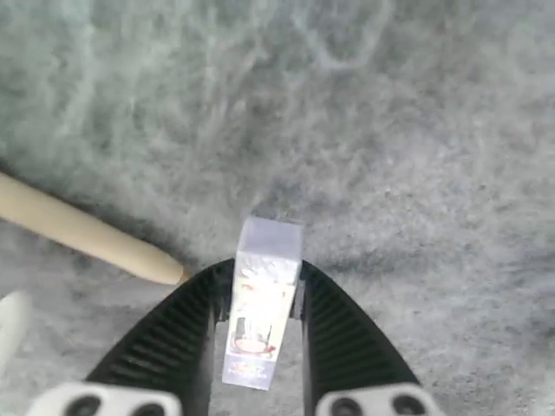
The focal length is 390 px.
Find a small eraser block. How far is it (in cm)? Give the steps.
Position in the image: (261, 313)
Endpoints: (231, 298), (290, 308)
Span in the image = √((290 - 231)² + (308 - 298)²) = 60 px
True span ≈ 1.9 cm
Depth = focal length · true span / span in the image = 390 · 1.9 / 60 = 12.3 cm
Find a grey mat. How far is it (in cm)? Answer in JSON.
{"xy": [416, 130], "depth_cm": 13.4}
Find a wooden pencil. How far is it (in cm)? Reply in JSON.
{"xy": [88, 235], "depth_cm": 13.4}
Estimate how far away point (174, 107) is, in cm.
12.5
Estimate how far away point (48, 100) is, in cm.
12.3
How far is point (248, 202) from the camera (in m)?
0.15
